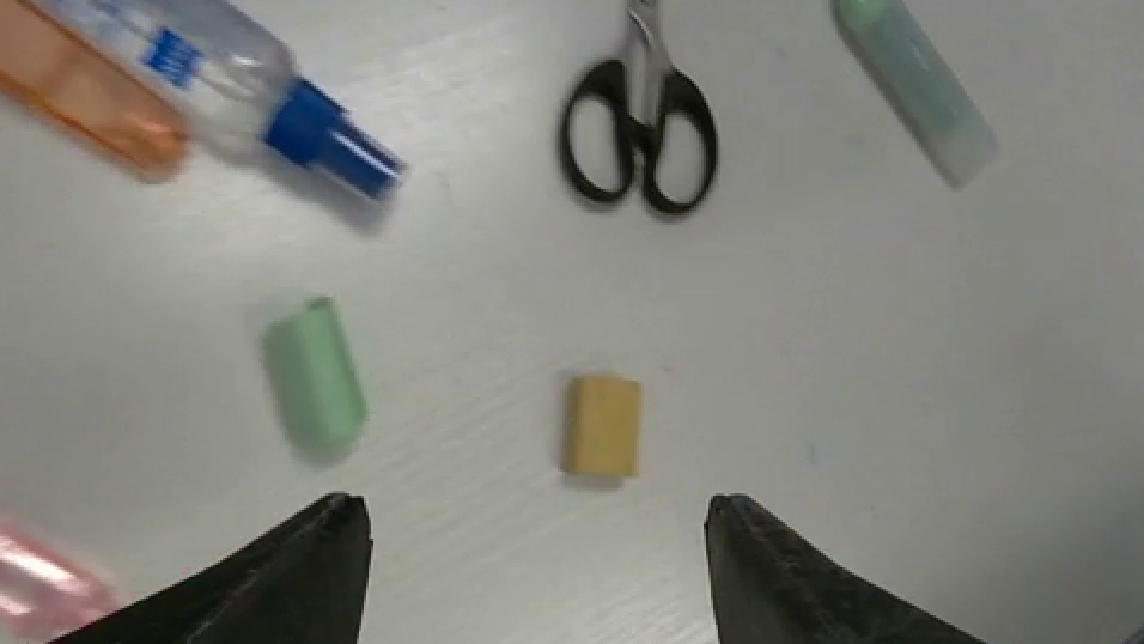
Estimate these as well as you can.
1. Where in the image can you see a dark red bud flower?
Not in view.
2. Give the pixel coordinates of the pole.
Not found.
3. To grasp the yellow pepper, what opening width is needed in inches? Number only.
Not visible.
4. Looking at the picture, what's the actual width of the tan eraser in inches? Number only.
0.9
